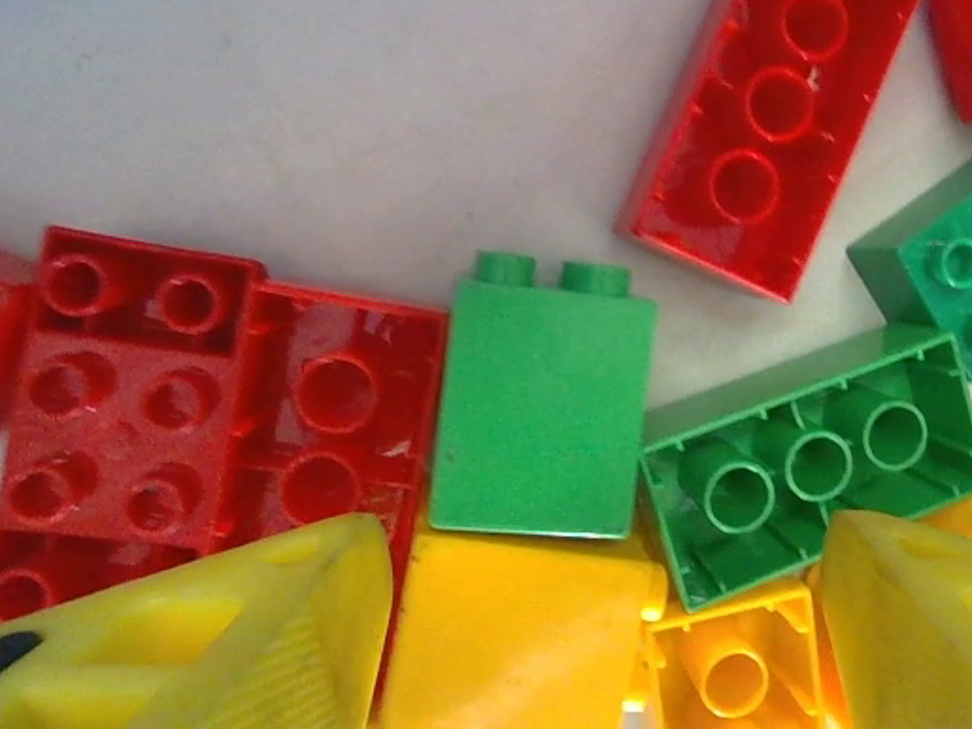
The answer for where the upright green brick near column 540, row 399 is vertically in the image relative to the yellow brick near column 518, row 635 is up.
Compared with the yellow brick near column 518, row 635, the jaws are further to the right in the image.
